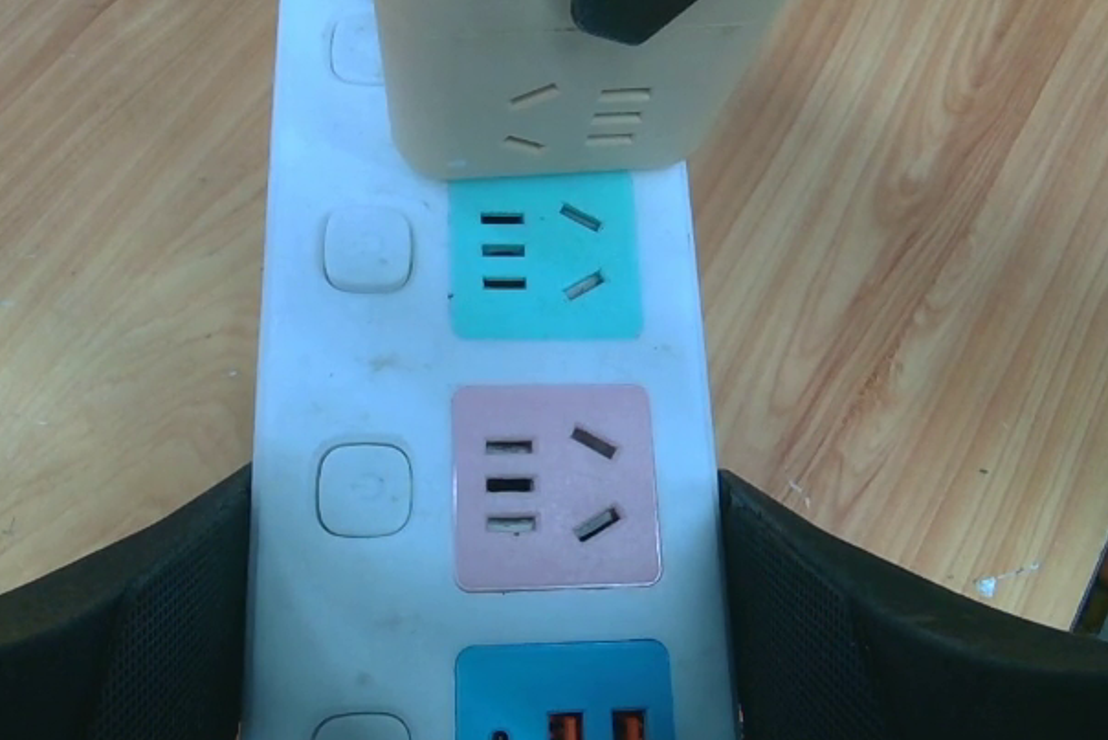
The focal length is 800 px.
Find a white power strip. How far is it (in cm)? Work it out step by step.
Position in the image: (479, 524)
Opposite edges: (259, 378), (707, 378)
Apparent size = 707 - 259 = 448 px
True size ≈ 7.6 cm
Depth = focal length × true size / apparent size = 800 × 7.6 / 448 = 13.6 cm
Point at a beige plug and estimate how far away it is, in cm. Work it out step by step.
Position in the image: (523, 98)
Opposite edges: (382, 58), (751, 58)
Apparent size = 751 - 382 = 369 px
True size ≈ 5.4 cm
Depth = focal length × true size / apparent size = 800 × 5.4 / 369 = 11.7 cm
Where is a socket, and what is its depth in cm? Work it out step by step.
Position in the image: (554, 447)
Opposite edges: (551, 387), (559, 587)
Apparent size = √((559 - 551)² + (587 - 387)²) = 200 px
True size ≈ 3.3 cm
Depth = focal length × true size / apparent size = 800 × 3.3 / 200 = 13.2 cm
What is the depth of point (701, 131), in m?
0.131
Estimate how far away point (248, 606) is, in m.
0.125
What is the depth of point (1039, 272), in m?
0.185
